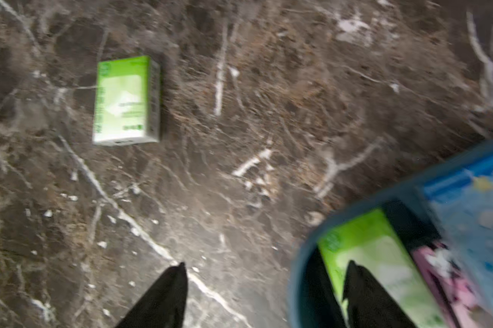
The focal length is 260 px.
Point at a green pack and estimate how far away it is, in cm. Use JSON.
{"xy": [128, 79], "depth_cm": 22.9}
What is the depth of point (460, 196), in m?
0.148
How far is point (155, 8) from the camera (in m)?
0.270
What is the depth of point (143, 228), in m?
0.234
